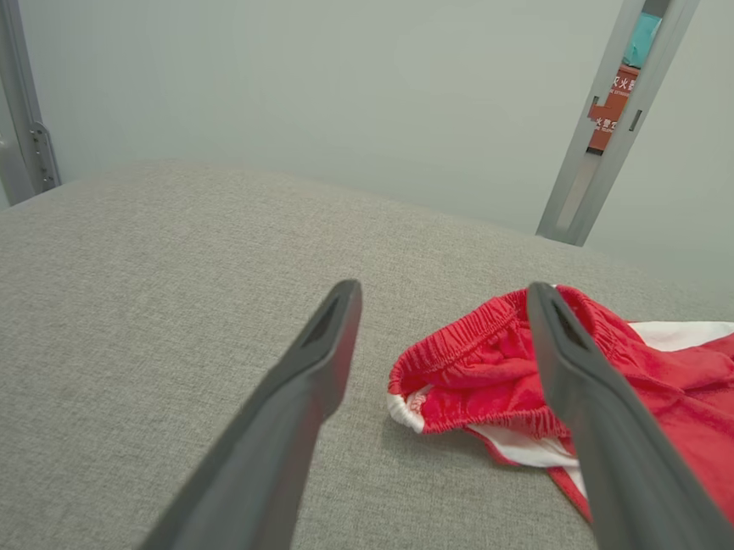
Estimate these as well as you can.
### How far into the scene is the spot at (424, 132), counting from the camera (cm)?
The spot at (424, 132) sits 70.2 cm from the camera.

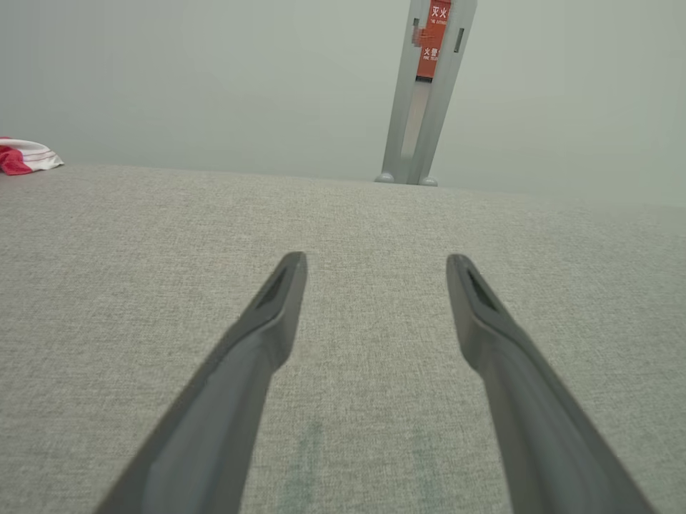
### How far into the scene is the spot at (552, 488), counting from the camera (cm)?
The spot at (552, 488) sits 4.9 cm from the camera.

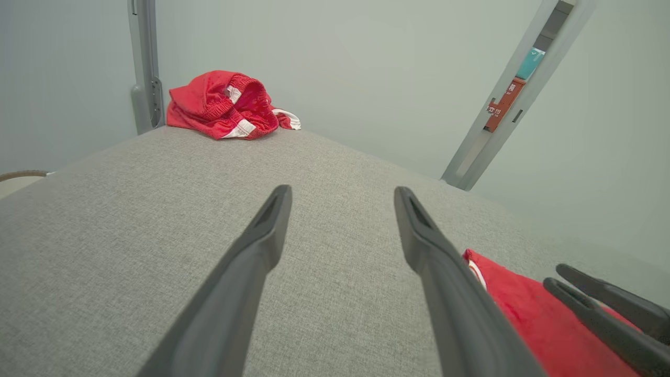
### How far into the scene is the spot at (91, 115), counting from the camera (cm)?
The spot at (91, 115) sits 60.0 cm from the camera.

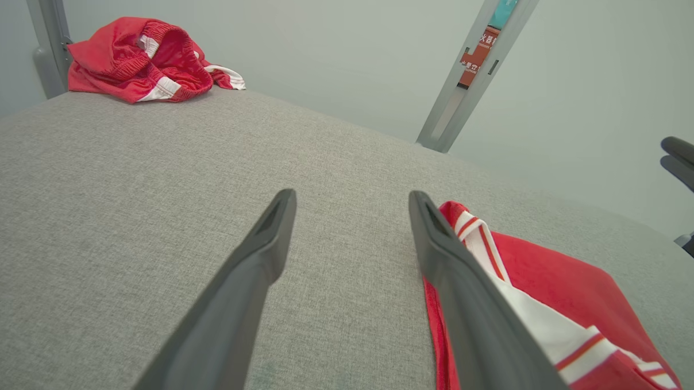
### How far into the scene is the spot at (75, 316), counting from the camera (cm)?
The spot at (75, 316) sits 16.0 cm from the camera.

